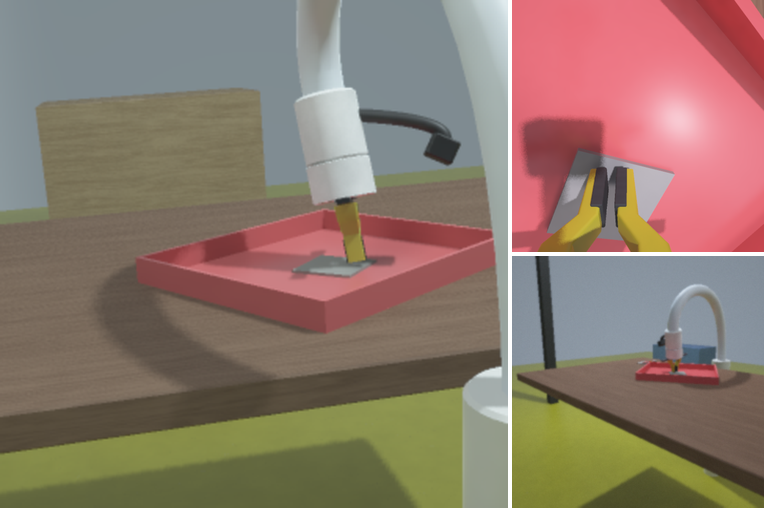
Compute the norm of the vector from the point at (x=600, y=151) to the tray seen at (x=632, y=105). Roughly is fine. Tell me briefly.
Straight line: 0.03 m.
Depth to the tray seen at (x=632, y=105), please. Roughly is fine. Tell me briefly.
0.11 m or so.
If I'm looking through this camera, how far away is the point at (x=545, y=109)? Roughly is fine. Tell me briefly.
It's roughly 0.10 m from the lens.
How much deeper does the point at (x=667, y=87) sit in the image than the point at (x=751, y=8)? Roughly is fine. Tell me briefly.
by 0.03 m
